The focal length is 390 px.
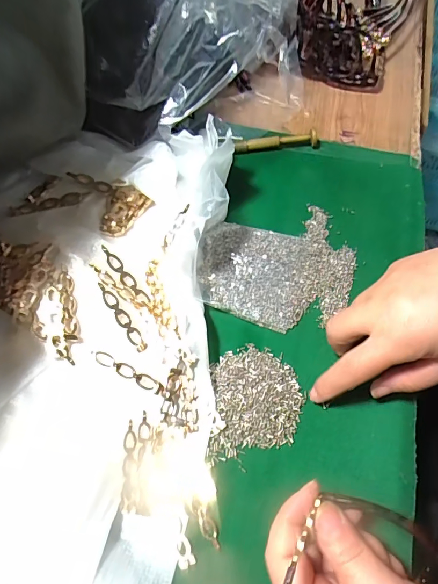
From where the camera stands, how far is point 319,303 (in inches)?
11.83

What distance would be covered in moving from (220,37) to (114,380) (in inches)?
9.42

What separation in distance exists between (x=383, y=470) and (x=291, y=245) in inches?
7.22

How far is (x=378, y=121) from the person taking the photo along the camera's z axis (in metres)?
0.399

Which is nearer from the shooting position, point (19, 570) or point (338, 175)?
point (19, 570)

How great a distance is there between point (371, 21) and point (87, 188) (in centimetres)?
34.9

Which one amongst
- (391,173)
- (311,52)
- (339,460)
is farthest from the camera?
(311,52)

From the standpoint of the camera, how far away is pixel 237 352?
0.938 feet

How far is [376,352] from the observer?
0.214 m

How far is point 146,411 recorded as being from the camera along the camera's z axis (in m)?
0.265

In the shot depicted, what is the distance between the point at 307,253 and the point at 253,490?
0.184 meters

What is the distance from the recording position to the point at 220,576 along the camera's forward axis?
8.35 inches

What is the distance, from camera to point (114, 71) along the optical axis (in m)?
0.333

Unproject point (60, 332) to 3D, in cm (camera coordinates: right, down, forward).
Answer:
(-10.1, 3.1, 27.0)

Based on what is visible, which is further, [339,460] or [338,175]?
[338,175]

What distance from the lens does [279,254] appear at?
31.5 centimetres

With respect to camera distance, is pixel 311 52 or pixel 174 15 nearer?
pixel 174 15

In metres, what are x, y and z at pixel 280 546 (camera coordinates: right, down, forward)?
(0.031, 0.125, 0.173)

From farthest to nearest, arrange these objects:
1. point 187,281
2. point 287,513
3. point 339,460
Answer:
point 187,281
point 339,460
point 287,513

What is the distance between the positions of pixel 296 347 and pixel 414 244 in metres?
0.137

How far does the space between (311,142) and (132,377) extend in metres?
0.269

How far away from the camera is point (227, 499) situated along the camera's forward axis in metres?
0.236

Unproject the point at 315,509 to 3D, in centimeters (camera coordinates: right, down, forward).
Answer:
(4.9, 11.0, 17.9)
